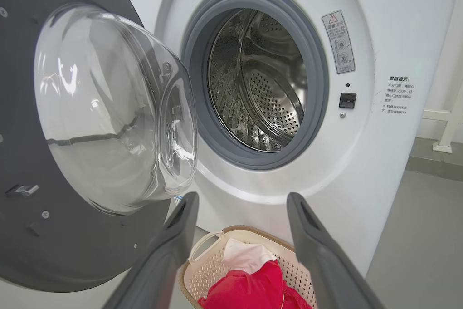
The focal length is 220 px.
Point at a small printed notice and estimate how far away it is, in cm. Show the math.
Pixel: (400, 86)
Opposite edges: (395, 114), (402, 76)
Apparent size = √((402 − 395)² + (114 − 76)²) = 39 px
True size ≈ 4.7 cm
Depth = focal length × true size / apparent size = 220 × 4.7 / 39 = 26.5 cm
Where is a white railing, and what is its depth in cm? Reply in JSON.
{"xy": [454, 116], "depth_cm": 80.3}
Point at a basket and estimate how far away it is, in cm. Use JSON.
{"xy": [202, 271], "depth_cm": 51.1}
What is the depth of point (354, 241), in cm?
40.3
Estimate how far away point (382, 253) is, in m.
0.589
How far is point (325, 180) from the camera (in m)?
0.395
